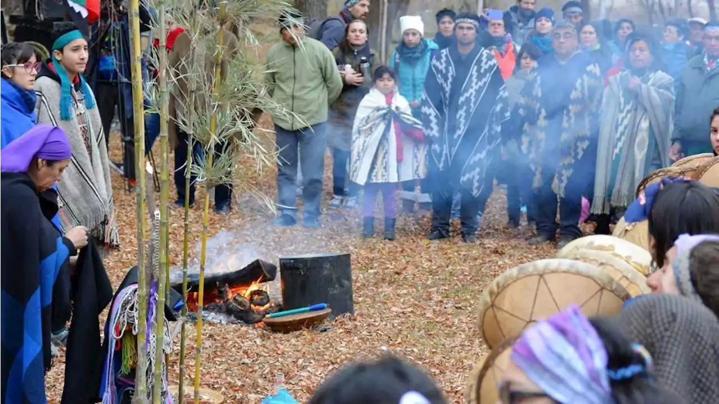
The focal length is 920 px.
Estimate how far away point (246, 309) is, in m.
6.953
